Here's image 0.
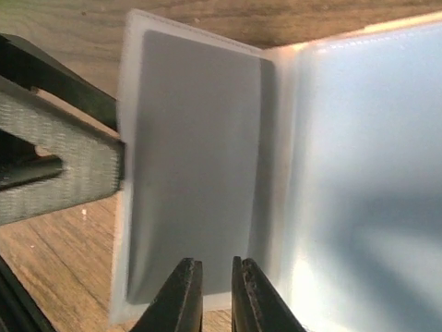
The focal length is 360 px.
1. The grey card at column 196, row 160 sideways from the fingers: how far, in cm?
Left 0.7 centimetres.
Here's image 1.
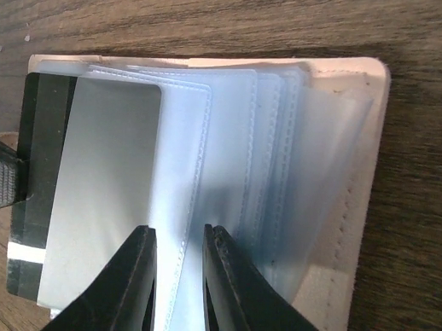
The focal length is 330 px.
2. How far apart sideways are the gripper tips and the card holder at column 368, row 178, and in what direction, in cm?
Right 4.3 centimetres.
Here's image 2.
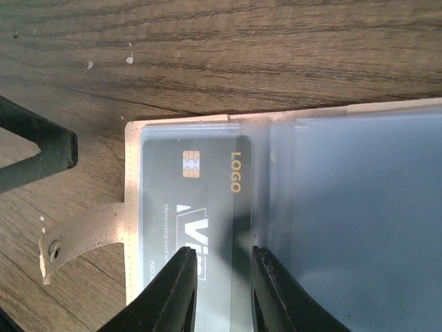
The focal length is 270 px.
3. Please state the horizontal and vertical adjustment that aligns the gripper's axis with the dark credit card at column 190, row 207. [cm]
Left 1.4 centimetres, then up 0.8 centimetres.
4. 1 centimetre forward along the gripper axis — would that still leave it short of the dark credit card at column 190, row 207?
Yes.
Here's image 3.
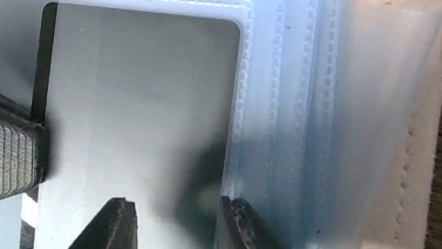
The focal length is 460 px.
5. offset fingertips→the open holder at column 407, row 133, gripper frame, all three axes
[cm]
Right 3.9 centimetres, then up 2.8 centimetres, then back 0.6 centimetres.
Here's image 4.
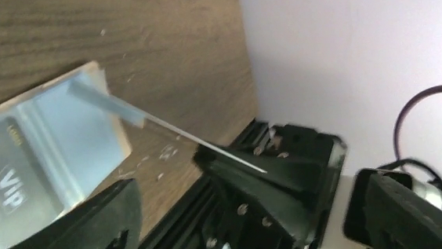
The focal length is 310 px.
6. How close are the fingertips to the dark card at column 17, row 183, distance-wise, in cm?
About 20.5 centimetres.
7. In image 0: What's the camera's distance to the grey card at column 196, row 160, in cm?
About 11.9 centimetres.
